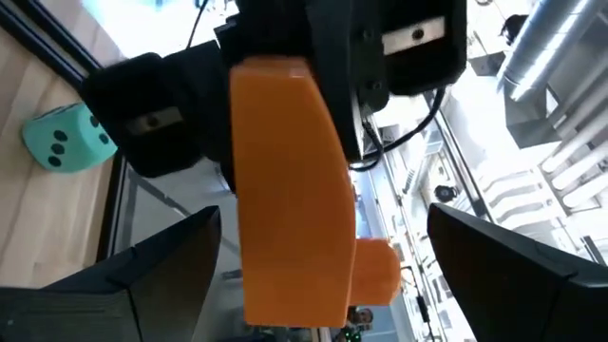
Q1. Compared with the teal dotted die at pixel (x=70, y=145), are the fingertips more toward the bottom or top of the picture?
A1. bottom

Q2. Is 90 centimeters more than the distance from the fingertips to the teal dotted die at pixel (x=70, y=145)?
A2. yep

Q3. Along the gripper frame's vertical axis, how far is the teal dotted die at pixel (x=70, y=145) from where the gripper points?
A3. 6.0 centimeters down

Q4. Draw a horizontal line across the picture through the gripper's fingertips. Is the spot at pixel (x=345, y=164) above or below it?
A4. above

